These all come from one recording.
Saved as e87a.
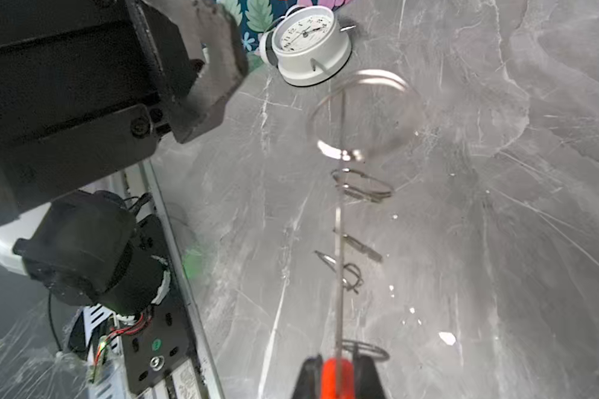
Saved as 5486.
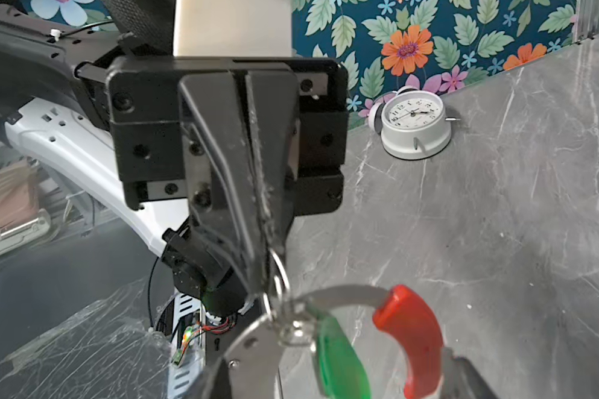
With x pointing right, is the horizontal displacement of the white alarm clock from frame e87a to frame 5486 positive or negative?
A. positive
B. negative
A.
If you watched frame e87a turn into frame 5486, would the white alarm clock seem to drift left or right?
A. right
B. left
A.
